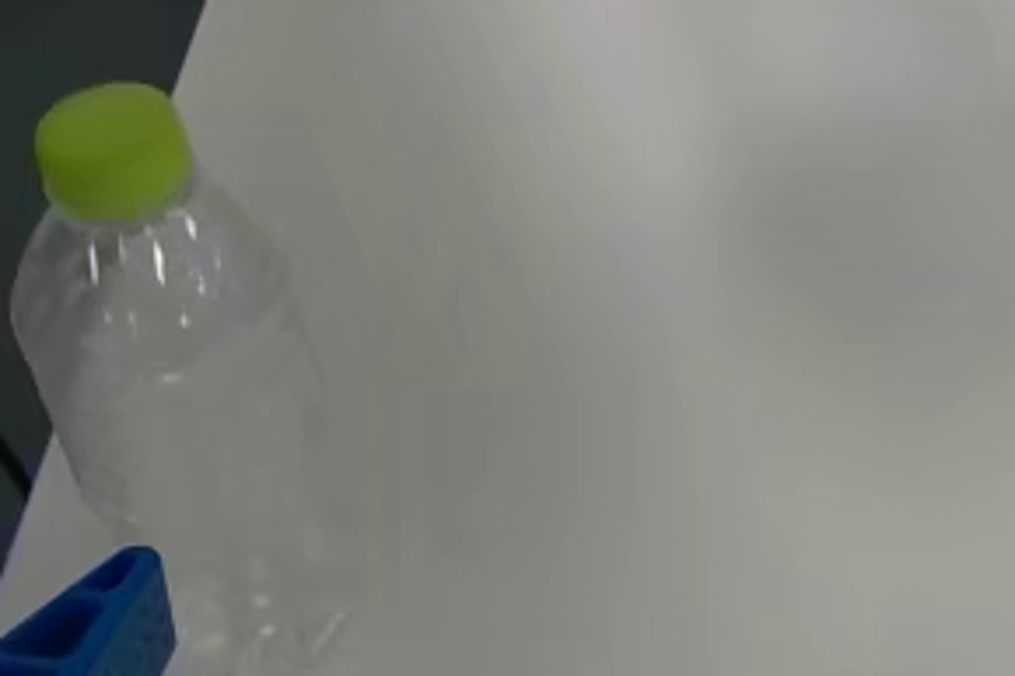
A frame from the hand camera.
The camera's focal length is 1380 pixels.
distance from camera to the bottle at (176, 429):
322 millimetres
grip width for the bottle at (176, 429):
63 millimetres
